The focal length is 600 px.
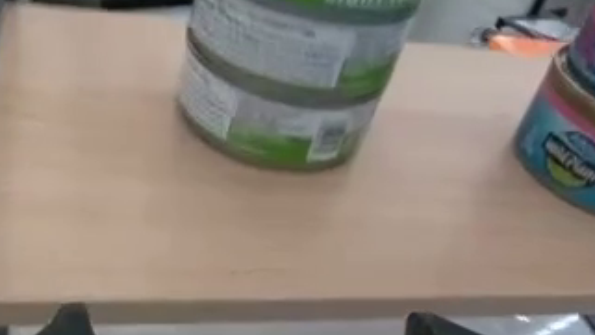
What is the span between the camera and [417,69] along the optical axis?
348 millimetres

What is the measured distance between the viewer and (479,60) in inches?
14.86

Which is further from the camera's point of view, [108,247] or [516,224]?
[516,224]

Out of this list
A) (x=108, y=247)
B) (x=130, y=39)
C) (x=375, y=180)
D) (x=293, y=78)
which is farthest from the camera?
(x=130, y=39)

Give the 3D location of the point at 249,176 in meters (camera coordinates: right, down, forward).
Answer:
(-0.019, 0.004, 0.233)

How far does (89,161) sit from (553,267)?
178 millimetres

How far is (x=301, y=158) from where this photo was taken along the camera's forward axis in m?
0.23

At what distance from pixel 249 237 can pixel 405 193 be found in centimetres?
7.6

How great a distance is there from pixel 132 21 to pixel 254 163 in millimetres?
125

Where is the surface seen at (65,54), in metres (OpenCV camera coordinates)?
(-0.107, -0.052, 0.269)

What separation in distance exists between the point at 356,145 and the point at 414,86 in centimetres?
8.9

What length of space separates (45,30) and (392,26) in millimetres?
167

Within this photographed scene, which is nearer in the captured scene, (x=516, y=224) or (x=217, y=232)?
(x=217, y=232)

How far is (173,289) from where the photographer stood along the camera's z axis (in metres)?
0.18

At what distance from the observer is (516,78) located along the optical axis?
1.216 ft

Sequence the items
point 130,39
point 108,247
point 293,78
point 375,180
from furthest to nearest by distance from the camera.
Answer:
point 130,39, point 375,180, point 293,78, point 108,247

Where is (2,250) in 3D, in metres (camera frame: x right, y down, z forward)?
(-0.090, 0.025, 0.170)

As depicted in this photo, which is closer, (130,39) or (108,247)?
(108,247)

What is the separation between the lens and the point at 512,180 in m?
0.28

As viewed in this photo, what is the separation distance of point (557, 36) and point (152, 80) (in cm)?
306.6

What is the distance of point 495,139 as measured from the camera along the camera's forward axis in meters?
0.31

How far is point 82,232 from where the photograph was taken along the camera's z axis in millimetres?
186

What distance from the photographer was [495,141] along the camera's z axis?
1.003 feet
